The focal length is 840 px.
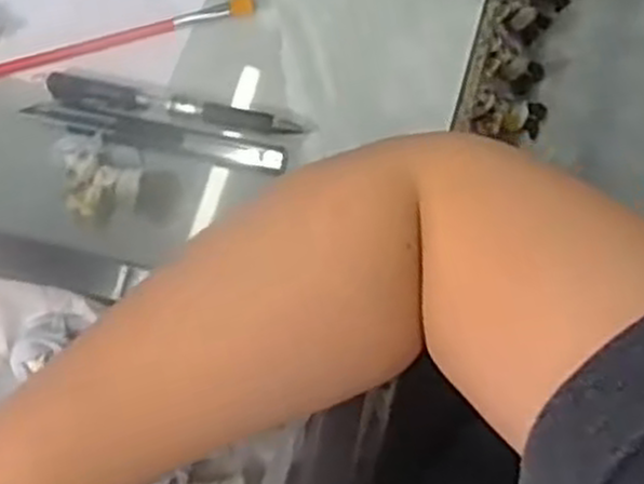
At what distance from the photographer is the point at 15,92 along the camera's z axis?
44.5 cm

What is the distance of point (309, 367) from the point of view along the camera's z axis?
294mm

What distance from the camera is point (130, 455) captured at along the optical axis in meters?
0.276

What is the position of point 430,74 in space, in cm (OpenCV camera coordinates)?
(5.9, -9.1, 45.0)

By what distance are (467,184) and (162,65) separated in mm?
216

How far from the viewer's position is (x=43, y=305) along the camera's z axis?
0.395 m

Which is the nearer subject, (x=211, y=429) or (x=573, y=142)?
(x=211, y=429)

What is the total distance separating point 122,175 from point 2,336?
0.310 feet

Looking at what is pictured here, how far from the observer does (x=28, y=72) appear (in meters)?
0.447

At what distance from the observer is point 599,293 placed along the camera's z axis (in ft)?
0.930

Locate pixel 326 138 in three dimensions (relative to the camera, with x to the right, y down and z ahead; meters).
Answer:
(0.002, -0.055, 0.446)

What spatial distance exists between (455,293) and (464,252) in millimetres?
14

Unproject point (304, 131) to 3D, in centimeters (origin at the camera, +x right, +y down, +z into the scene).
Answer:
(-1.0, -6.0, 44.7)

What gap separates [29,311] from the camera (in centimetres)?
39.9

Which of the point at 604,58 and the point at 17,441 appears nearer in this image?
the point at 17,441

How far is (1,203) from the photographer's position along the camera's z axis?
437 mm

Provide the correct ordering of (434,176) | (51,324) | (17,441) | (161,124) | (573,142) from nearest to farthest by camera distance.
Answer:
1. (17,441)
2. (434,176)
3. (51,324)
4. (161,124)
5. (573,142)

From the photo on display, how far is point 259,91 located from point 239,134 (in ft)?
0.085

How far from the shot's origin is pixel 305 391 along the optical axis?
294 mm

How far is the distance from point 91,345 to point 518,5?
1.505 feet

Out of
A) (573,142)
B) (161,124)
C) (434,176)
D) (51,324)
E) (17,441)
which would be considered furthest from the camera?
(573,142)
